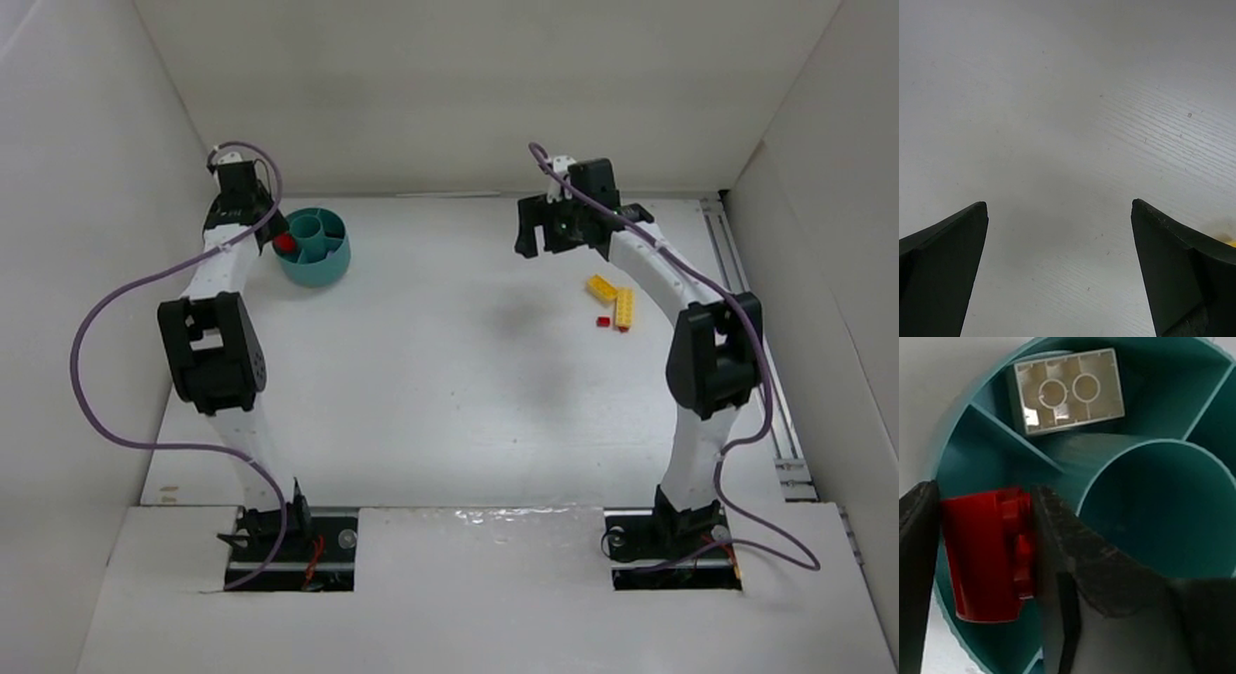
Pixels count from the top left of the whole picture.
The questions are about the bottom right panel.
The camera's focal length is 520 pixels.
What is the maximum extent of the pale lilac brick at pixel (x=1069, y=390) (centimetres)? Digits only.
5.0
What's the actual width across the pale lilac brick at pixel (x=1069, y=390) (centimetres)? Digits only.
3.3
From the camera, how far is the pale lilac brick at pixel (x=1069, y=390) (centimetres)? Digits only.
23.4
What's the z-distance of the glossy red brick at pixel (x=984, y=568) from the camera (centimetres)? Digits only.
14.3
